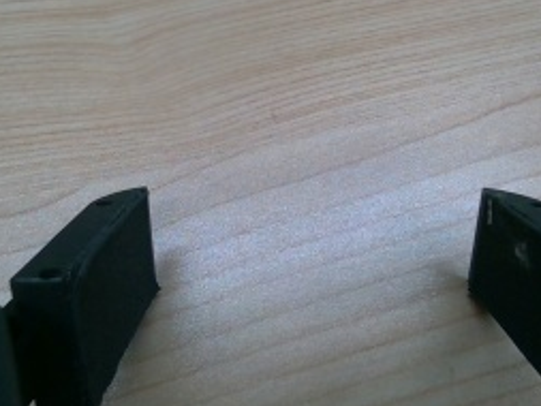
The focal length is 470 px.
Operator: please estimate depth for the surface at (255, 242)
a) 5.6 cm
b) 11.1 cm
Robot: b
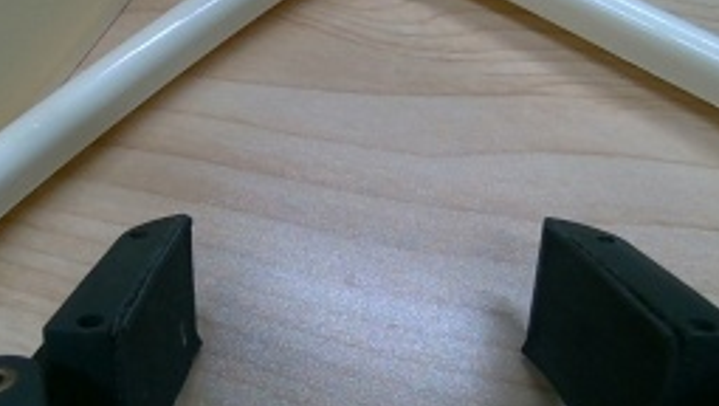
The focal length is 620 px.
Operator: please estimate depth for the surface at (201, 325)
a) 19.9 cm
b) 10.6 cm
c) 5.6 cm
Robot: b
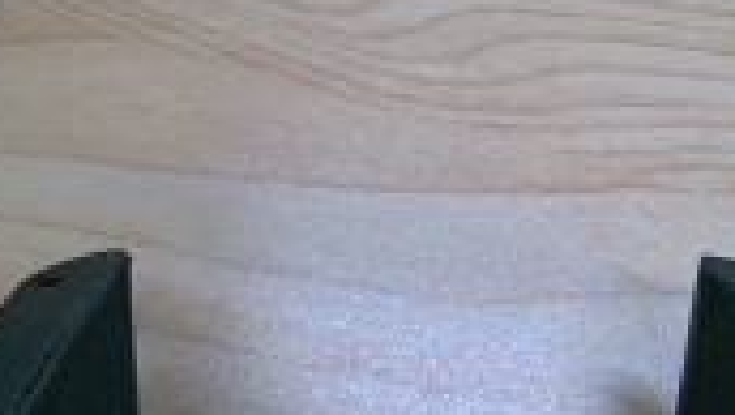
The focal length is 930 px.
Operator: please estimate depth for the surface at (579, 62)
a) 7.0 cm
b) 13.8 cm
Robot: b
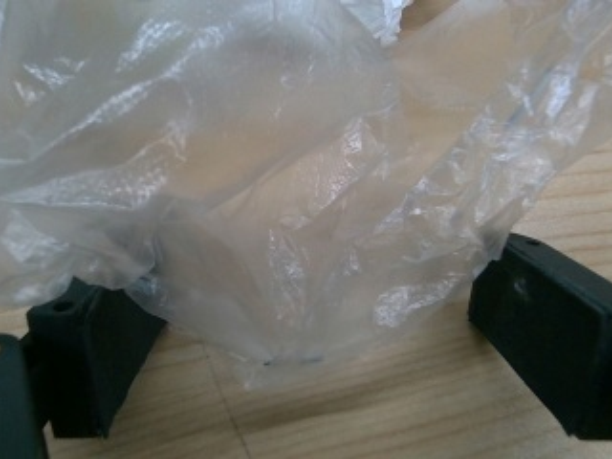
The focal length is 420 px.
Operator: please estimate depth for the surface at (360, 366)
a) 16.2 cm
b) 9.7 cm
Robot: b
